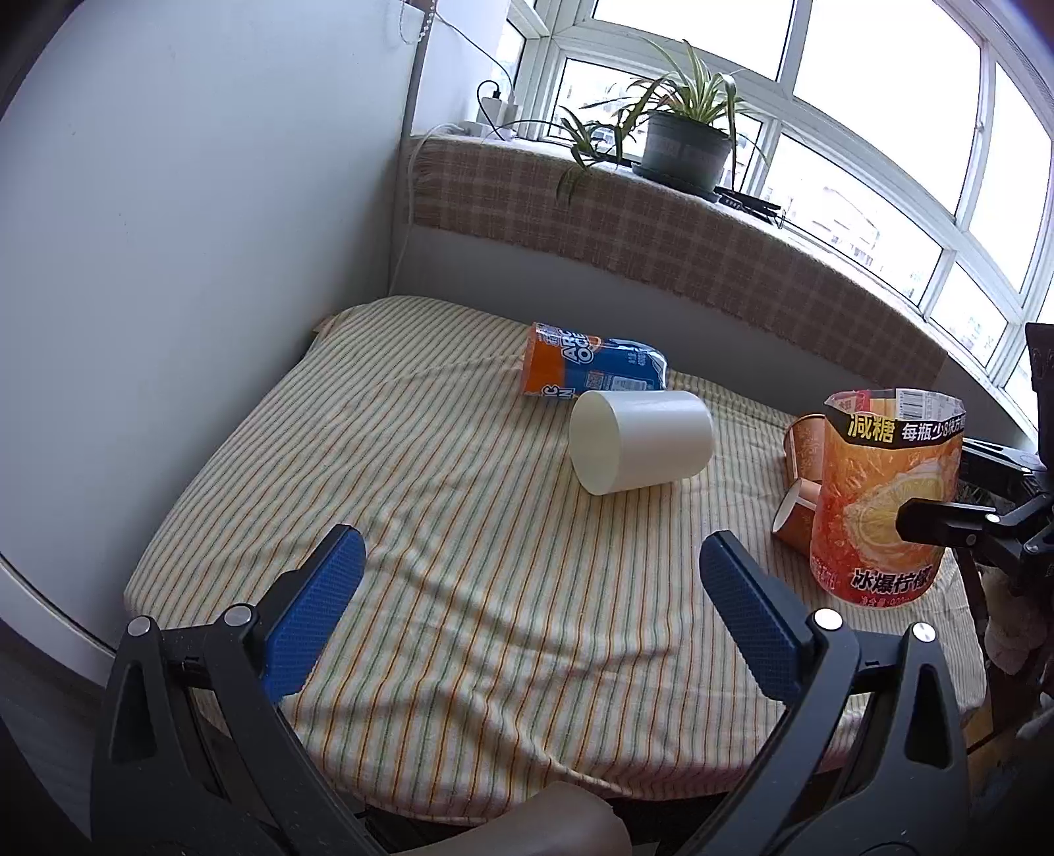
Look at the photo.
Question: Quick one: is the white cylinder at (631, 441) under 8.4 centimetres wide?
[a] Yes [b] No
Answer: a

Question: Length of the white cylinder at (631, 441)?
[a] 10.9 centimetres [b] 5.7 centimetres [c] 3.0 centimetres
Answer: a

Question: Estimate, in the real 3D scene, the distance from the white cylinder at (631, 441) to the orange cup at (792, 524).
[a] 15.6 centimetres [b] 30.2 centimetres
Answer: a

